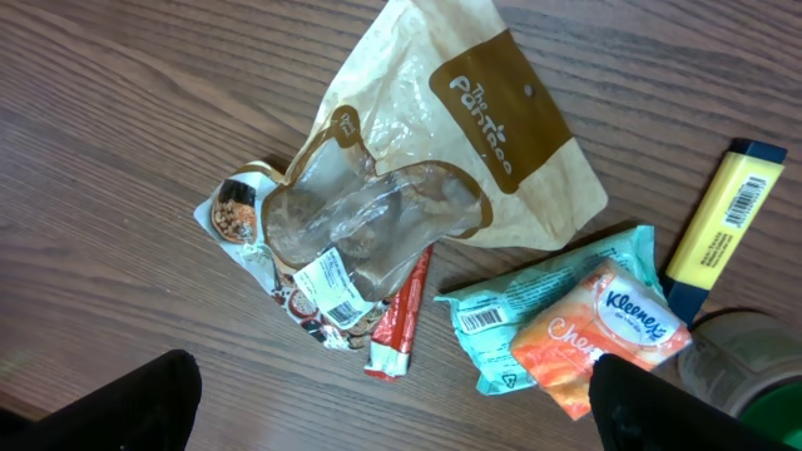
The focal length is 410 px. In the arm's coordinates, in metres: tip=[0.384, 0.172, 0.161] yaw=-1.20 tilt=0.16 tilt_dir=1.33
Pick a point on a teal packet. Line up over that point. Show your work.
Teal packet: at (494, 306)
Spot straight below the gripper: (429, 208)
Gap right in the image ≈ 0.040 m
Gap up in the image ≈ -0.065 m
Image right, in the arm's axes = (cos(yaw), sin(yaw)) = (cos(-1.20), sin(-1.20)) = (0.362, -0.932)
Image up, in the arm's axes = (-sin(yaw), cos(yaw)) = (0.932, 0.362)
Move = gap right · image right + gap up · image up = 0.040 · (0.362, -0.932) + (-0.065) · (0.932, 0.362) = (-0.046, -0.061) m
Goal = tip + move = (0.384, 0.172) + (-0.046, -0.061) = (0.338, 0.111) m
Distance to move = √((-0.046)² + (-0.061)²) = 0.076 m
Lined up before moving (within 0.02 m)? 0.076 ≥ 0.02, so no
